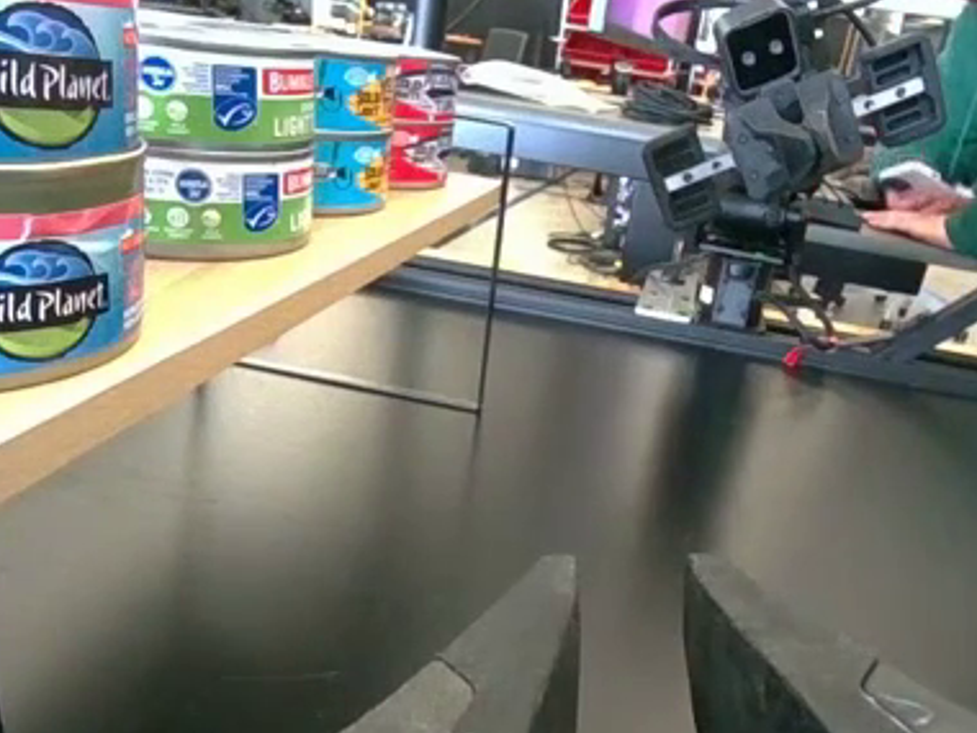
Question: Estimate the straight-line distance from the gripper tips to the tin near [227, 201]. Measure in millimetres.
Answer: 212 mm

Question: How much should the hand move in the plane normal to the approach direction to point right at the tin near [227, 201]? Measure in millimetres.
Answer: 114 mm to the left; 38 mm up

